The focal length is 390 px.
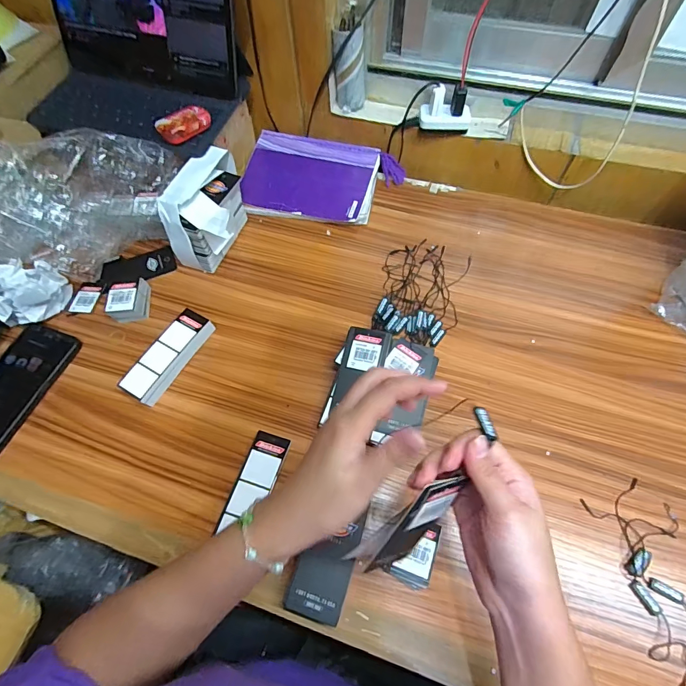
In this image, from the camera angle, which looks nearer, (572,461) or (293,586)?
(293,586)

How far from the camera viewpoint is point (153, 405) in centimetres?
45.4

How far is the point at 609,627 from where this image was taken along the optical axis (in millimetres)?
346

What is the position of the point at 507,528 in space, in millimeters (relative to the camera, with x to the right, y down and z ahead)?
(101, 114, 235)

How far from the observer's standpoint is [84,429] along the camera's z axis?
45.9cm

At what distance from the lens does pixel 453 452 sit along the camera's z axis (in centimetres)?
26.5

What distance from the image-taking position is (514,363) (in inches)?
18.42

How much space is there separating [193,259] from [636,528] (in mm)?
593

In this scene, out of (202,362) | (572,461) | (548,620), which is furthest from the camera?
(202,362)

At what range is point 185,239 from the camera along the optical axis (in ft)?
1.65

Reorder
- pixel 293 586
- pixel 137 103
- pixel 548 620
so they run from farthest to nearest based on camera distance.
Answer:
1. pixel 137 103
2. pixel 293 586
3. pixel 548 620

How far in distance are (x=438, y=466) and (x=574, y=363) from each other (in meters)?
0.29

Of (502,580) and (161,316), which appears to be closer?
(502,580)

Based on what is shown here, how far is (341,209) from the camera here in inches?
22.90

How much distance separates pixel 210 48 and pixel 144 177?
8.28 inches

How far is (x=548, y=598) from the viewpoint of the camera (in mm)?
226

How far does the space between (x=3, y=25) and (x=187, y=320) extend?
550mm

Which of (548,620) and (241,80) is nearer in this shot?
(548,620)

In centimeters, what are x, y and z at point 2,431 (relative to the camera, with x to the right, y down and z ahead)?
(-38.4, 10.0, 44.0)

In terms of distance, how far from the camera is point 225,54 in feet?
1.75

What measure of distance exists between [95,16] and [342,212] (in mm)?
423

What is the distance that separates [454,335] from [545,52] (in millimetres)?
425

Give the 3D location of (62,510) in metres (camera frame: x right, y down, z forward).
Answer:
(-0.307, 0.184, 0.426)
